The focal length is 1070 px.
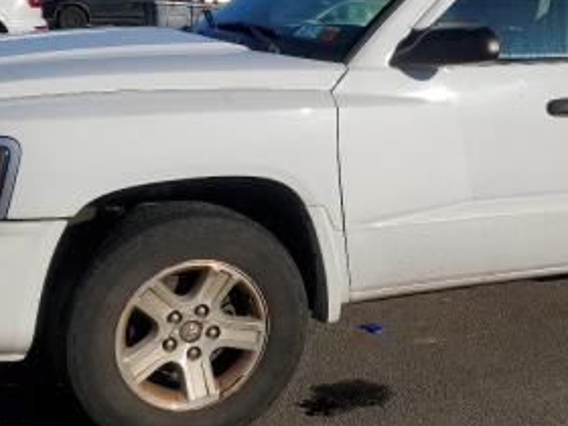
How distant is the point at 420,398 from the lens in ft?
13.6

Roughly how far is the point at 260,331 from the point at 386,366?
99 centimetres

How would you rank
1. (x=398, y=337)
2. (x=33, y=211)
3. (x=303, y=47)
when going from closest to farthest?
(x=33, y=211), (x=303, y=47), (x=398, y=337)

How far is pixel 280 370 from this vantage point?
147 inches

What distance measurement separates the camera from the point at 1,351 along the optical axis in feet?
11.3

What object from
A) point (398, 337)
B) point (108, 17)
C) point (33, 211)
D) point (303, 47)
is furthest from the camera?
point (108, 17)

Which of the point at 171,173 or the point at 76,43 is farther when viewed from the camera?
the point at 76,43

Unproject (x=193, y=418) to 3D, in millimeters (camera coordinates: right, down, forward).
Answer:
(-301, 697, 3668)

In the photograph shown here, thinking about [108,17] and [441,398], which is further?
[108,17]

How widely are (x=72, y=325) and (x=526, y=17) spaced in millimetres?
2090

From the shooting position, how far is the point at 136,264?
3453mm

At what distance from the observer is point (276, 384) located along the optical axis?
12.3 feet

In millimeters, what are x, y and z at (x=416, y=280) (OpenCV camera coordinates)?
(500, 256, 3994)

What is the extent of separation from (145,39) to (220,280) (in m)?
1.21

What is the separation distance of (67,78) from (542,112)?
175 cm

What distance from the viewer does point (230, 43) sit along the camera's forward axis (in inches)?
167

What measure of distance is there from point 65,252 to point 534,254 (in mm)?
1787

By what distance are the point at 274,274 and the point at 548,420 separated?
1209 millimetres

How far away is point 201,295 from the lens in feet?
11.9

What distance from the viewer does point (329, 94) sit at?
3.72 m

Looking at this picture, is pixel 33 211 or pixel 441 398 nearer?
pixel 33 211

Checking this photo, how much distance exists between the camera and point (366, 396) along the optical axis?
4193 millimetres

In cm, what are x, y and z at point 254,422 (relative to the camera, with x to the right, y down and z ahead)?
(-10, 77, 393)
